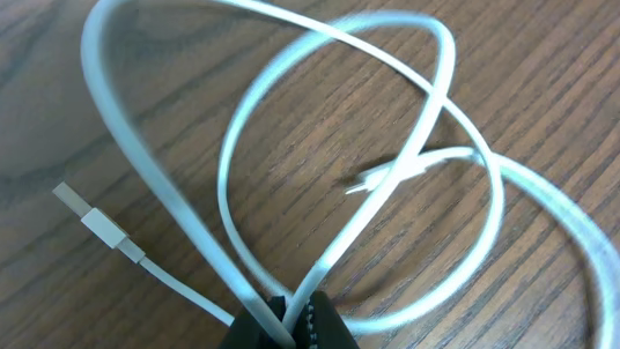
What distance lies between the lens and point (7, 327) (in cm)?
12.2

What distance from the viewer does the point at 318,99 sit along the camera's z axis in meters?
0.145

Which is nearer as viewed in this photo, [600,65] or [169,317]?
[169,317]

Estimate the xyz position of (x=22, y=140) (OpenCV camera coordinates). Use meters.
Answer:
(-0.114, -0.014, 0.141)

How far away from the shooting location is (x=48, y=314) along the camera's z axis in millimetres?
123

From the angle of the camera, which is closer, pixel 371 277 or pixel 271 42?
pixel 371 277

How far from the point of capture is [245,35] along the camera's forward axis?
0.153 meters

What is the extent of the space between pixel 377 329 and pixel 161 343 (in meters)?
0.072

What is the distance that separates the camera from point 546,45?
0.493 ft

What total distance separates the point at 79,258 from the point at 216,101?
76 millimetres

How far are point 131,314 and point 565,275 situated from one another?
145 mm

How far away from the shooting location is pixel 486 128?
5.55 inches

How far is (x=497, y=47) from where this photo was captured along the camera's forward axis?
15.0 cm

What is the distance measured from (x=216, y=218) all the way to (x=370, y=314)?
6.2cm

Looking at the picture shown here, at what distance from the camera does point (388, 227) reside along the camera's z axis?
0.131 m

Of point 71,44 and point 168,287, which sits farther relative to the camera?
point 71,44

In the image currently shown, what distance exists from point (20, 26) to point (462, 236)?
19.9cm

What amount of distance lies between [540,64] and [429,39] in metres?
0.043

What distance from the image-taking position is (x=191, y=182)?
13.6cm

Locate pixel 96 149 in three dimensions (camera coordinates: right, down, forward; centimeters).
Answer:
(-8.2, -1.0, 14.0)

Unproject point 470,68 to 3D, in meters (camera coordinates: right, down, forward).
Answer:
(0.061, -0.041, 0.148)
